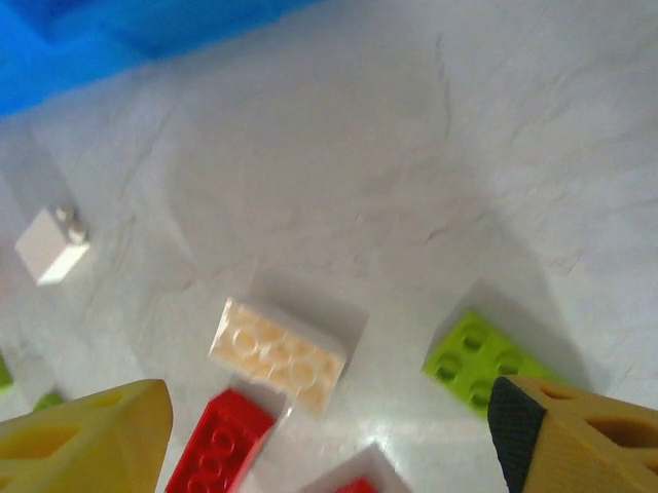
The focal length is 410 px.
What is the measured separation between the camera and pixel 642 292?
6.15 inches

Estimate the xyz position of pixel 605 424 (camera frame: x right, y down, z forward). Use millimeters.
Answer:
(49, 31, 70)

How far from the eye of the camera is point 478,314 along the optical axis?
0.177 m

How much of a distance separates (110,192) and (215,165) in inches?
3.04

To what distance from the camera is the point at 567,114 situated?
0.532 feet

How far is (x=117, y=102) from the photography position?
0.791ft

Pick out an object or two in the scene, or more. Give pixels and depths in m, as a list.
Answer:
- cream brick (278, 352): 0.191 m
- red brick (218, 447): 0.203 m
- green brick (477, 359): 0.159 m

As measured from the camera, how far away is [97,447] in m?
0.065

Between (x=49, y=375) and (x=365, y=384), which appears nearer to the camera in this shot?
(x=365, y=384)

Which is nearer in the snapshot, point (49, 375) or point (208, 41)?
point (208, 41)

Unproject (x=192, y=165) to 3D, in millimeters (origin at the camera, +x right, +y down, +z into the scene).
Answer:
(-73, -46, 225)

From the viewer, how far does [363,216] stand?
0.633 feet

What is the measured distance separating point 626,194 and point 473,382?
0.312 feet

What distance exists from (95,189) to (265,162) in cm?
12.0

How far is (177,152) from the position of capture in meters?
0.228

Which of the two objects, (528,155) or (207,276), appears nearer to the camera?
(528,155)

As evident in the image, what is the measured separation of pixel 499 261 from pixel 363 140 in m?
0.082

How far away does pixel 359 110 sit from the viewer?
0.627 feet
